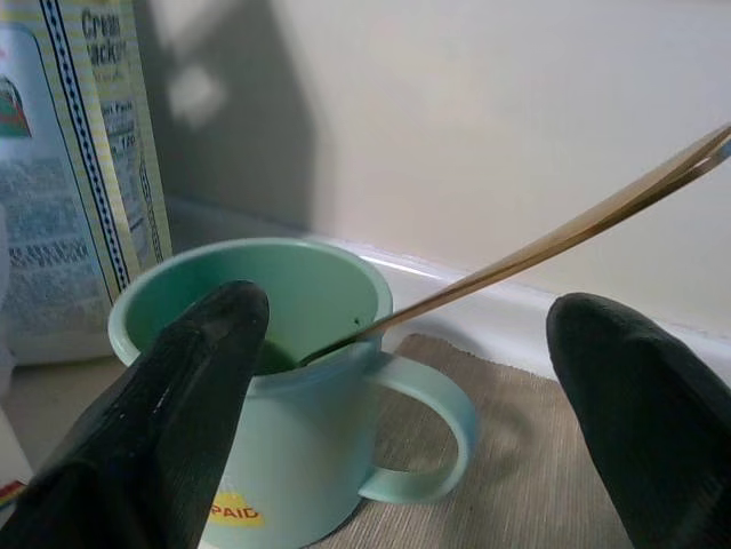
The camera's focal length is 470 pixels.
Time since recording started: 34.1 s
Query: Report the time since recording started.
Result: 34.1 s
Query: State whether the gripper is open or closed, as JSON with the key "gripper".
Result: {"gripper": "open"}
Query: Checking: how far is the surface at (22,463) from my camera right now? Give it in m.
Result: around 0.157 m
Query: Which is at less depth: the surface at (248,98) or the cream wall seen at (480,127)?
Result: the cream wall seen at (480,127)
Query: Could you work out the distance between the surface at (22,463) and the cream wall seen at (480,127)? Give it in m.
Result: around 0.225 m
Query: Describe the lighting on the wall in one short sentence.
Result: The wall is lit unevenly, with a dark shadow cast on its left side.
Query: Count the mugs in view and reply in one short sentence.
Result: There is one mug in view.
